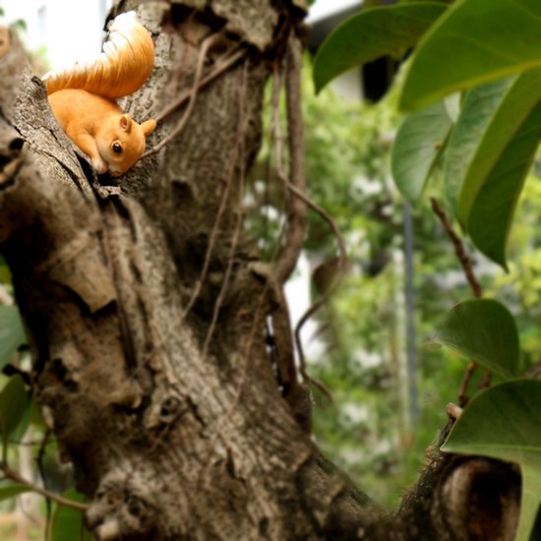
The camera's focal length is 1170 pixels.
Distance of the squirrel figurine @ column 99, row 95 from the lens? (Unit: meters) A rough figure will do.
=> 1.11 m
